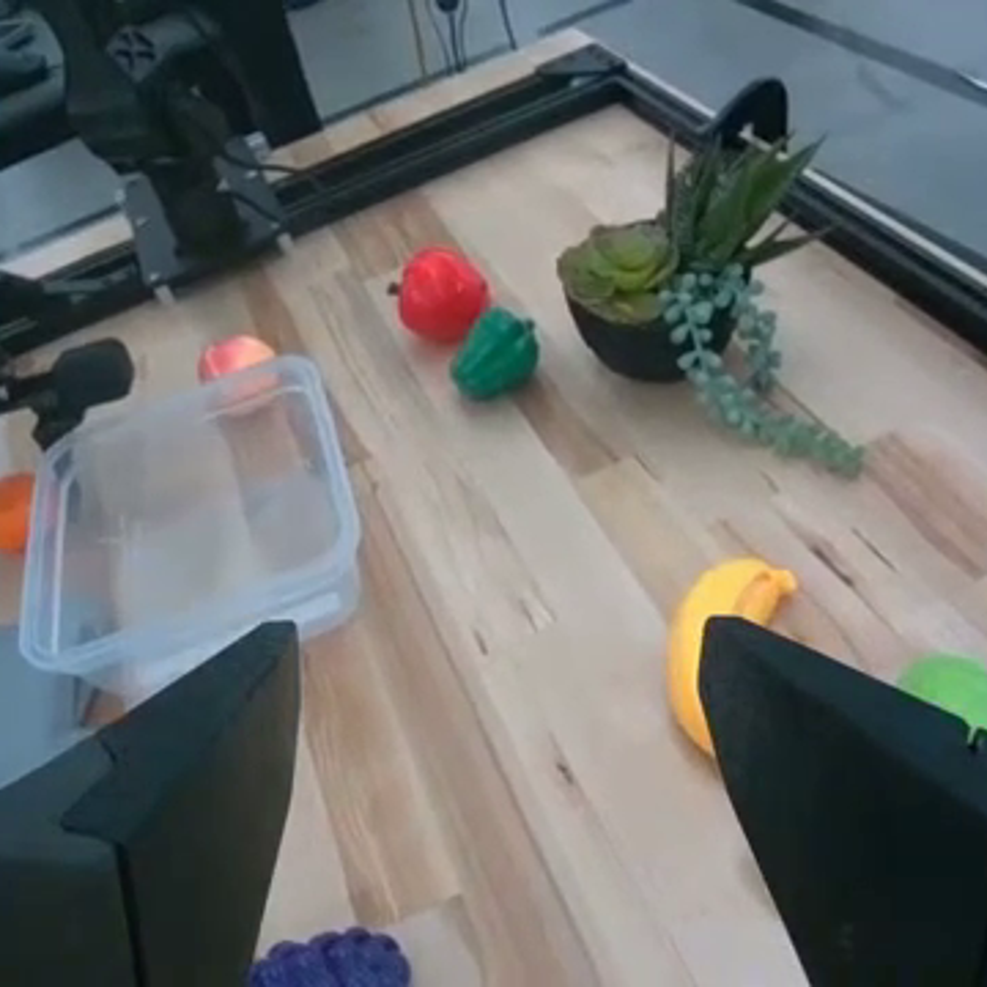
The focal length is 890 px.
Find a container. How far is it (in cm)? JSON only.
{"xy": [190, 511], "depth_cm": 54.7}
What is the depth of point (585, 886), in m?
0.342
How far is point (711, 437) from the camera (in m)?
0.479
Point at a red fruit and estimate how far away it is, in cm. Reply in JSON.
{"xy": [442, 291], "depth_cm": 56.2}
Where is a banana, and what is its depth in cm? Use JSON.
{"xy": [738, 588], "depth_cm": 37.9}
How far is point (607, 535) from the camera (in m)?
0.453
